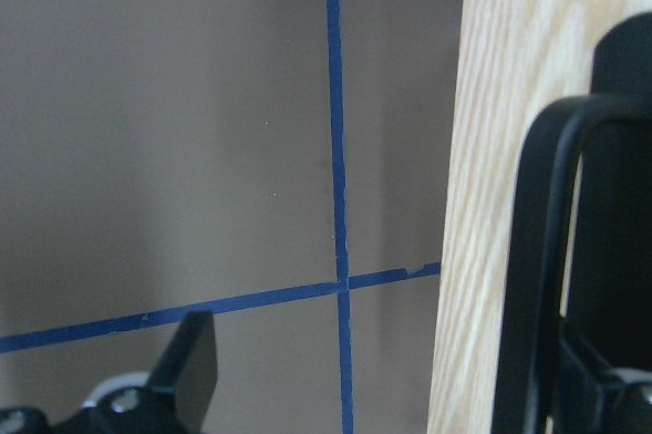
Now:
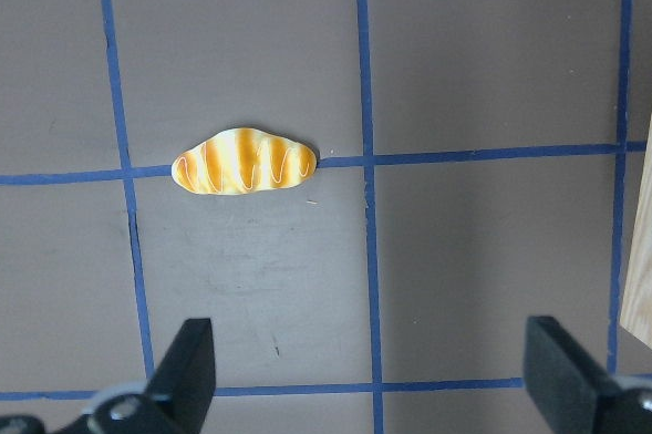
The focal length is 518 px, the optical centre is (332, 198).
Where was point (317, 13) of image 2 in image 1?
out of view
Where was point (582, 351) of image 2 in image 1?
on the gripper
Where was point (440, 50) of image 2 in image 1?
[76, 173]
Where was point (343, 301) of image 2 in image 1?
out of view
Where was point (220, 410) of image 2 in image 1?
out of view
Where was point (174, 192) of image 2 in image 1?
out of view
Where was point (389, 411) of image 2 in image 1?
out of view
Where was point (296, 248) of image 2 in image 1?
out of view
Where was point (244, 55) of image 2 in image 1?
out of view
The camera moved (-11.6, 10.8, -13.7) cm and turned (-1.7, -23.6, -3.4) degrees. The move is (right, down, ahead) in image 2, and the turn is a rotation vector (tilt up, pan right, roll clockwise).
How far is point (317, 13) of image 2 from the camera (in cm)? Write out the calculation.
Match in image 1: out of view, so can't triangulate
Depth ≈ 48.1 cm
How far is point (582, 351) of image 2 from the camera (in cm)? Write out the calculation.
Match in image 1: it moves with the camera, so can't triangulate
Depth ≈ 12.1 cm
